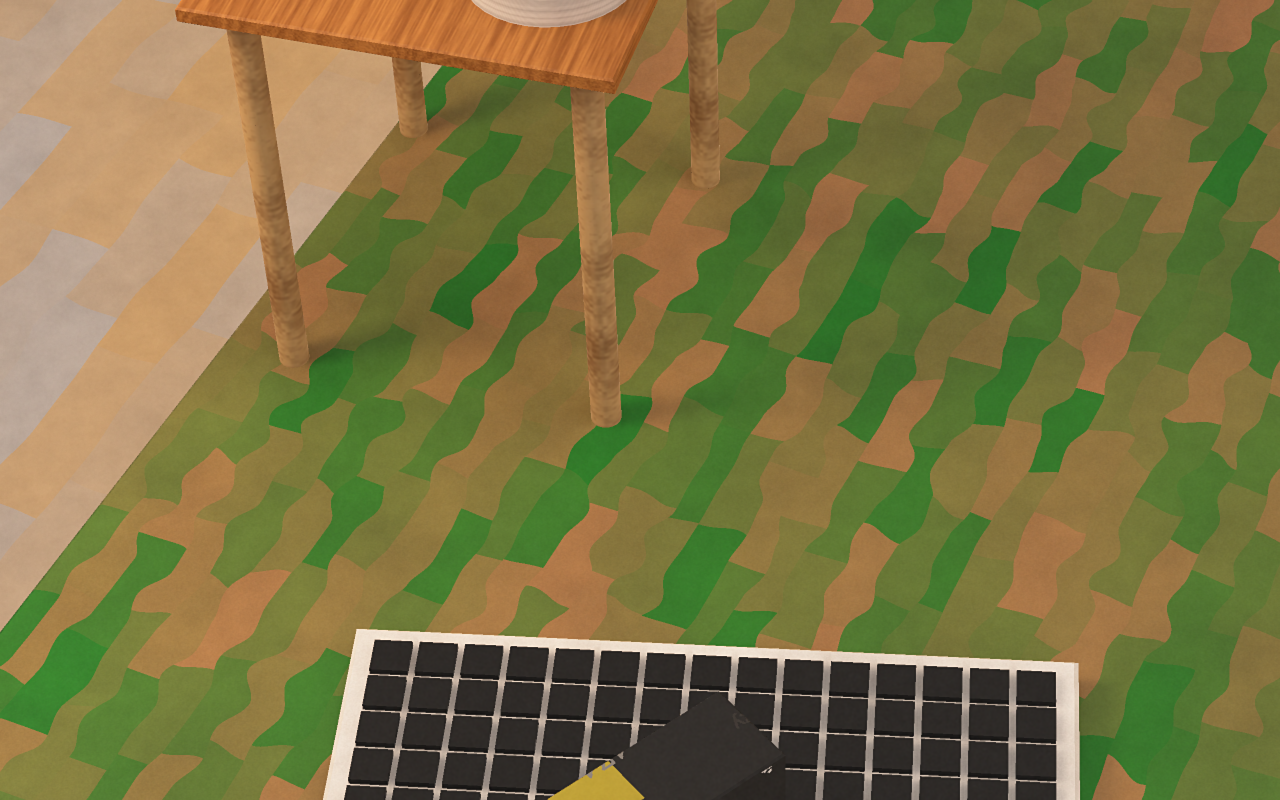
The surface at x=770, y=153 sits 5.1 ft from the camera.
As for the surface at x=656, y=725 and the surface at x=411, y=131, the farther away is the surface at x=411, y=131.
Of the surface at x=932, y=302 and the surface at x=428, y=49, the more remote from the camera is the surface at x=932, y=302.
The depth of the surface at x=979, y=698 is 4.2 ft.
